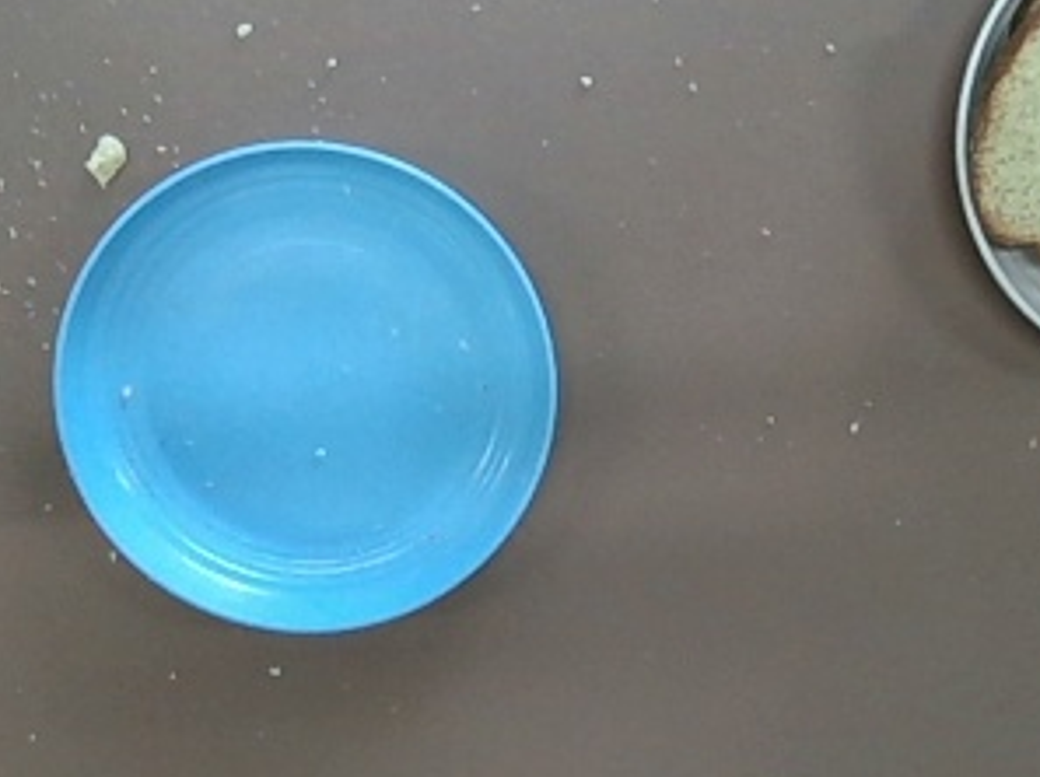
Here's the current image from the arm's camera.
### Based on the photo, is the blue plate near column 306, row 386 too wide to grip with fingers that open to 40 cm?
Nope.

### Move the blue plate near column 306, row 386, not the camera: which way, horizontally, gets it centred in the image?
Right.

